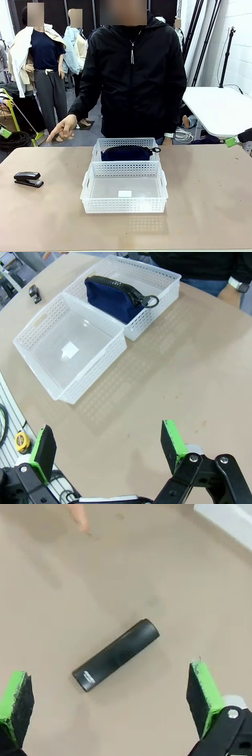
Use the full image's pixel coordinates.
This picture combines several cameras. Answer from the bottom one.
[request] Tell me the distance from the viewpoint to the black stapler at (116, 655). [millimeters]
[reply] Roughly 333 mm.
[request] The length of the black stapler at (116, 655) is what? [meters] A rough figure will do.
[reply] I'd put the black stapler at (116, 655) at 0.11 m.
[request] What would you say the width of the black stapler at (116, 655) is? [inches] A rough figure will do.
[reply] I'd put it at 1 in.
